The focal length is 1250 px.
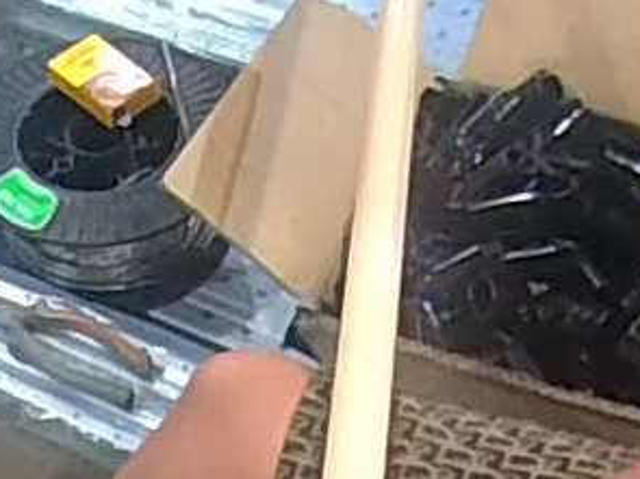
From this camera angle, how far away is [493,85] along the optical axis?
102.2cm

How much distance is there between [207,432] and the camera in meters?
0.631

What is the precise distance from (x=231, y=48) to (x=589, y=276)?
41.9 centimetres

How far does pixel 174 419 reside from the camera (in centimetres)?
64.3

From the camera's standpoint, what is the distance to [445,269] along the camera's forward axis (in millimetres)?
881

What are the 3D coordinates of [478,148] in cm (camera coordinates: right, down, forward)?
(11.6, -6.9, 96.3)

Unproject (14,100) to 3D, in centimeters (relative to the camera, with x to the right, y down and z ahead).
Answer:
(-26.6, -12.1, 106.4)

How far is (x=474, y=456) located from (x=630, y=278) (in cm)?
34.7

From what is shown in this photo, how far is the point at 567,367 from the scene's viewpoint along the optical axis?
33.76 inches

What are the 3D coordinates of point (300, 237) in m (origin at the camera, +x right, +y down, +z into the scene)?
(-0.015, -0.002, 0.904)

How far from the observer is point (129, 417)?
0.909 m

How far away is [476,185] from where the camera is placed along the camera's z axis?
0.930 meters

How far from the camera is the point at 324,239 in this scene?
91.0 centimetres

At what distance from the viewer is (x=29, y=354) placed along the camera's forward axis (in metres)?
0.935

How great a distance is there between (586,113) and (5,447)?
54.9cm
